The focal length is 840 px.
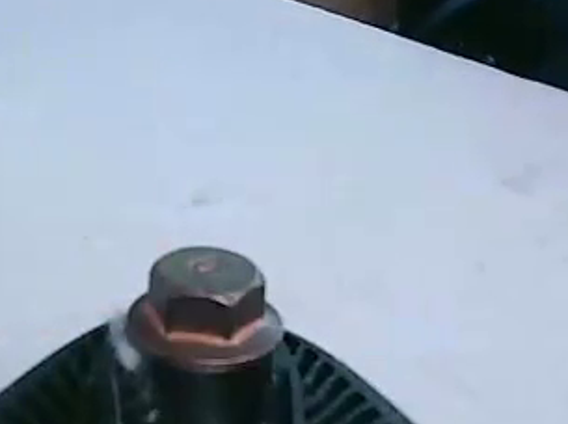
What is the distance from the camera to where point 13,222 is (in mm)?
331

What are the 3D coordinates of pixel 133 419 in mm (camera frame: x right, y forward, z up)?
(-22, 122, -30)

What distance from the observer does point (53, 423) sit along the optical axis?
106 mm

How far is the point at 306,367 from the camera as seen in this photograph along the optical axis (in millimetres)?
124

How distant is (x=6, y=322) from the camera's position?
11.33 inches

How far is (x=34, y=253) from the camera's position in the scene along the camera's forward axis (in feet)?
1.039

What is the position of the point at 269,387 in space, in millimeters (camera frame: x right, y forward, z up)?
(-2, 127, -27)

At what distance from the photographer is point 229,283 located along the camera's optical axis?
0.123 meters

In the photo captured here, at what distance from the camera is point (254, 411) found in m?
0.126

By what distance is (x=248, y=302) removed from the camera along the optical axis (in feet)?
0.405

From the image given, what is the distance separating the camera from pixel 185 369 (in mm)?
119
